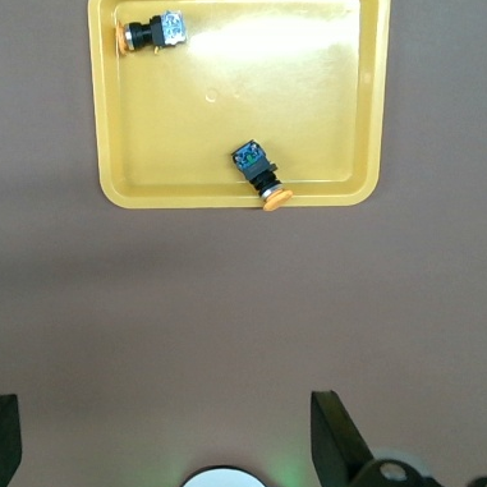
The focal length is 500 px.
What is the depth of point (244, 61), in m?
0.58
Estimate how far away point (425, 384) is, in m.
0.68
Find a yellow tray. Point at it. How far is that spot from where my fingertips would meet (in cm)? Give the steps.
Where the fingertips would meet: pixel (165, 401), depth ≈ 16.4 cm
Yellow tray: pixel (279, 67), depth ≈ 58.1 cm
Ahead = object depth - fingertip depth = 58.1 - 16.4 = 41.7 cm
Right of the fingertips ≈ 10.6 cm
Down from the fingertips ≈ -24.2 cm
Total distance = √(ahead² + right² + down²) = √(41.7² + 10.6² + (-24.2)²) = 49.4 cm
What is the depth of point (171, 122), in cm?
60.2
